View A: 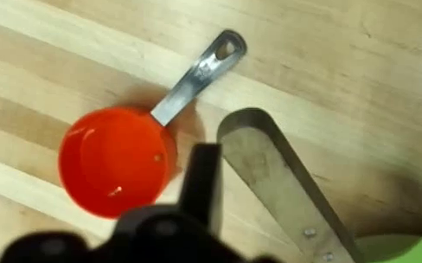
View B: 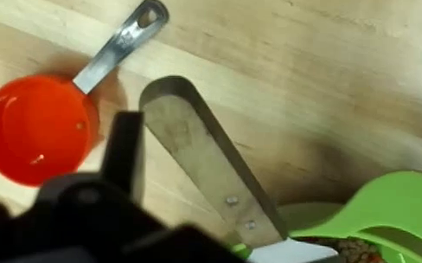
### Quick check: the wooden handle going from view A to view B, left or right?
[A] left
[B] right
A

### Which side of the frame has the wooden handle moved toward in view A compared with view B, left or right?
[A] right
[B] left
A

